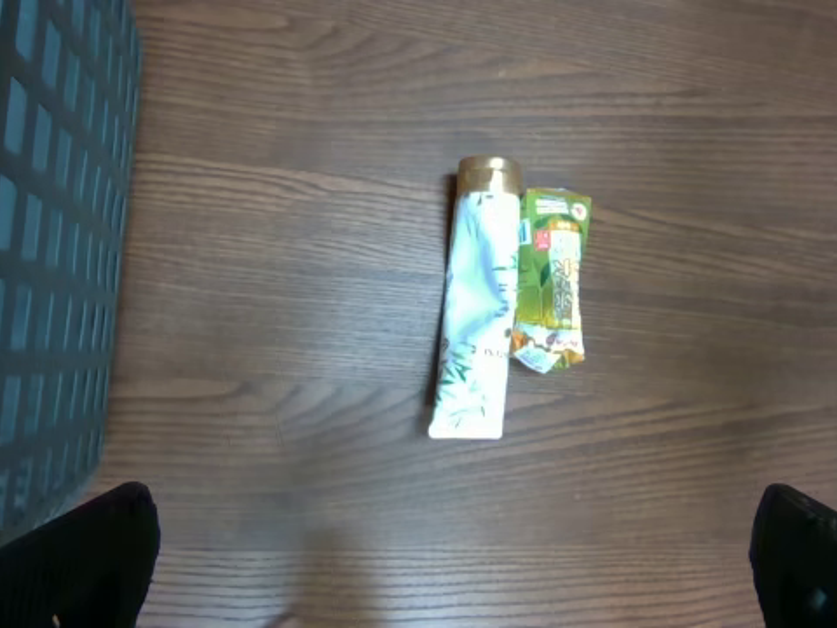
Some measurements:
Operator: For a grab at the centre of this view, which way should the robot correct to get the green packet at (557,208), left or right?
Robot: Right.
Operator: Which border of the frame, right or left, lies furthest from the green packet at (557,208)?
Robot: Left.
